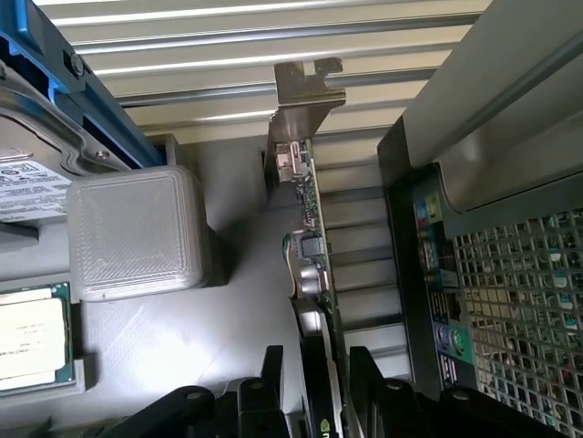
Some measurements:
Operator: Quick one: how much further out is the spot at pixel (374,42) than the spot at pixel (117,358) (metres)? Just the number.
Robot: 0.049
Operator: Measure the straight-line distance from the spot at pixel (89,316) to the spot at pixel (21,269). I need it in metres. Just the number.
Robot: 0.049
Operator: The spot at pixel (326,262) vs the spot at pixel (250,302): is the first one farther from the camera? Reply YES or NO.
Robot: NO
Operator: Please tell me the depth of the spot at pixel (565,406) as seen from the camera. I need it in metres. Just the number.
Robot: 0.115
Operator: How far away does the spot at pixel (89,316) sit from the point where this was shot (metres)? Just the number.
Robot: 0.206
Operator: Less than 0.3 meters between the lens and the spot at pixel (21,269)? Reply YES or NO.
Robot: YES
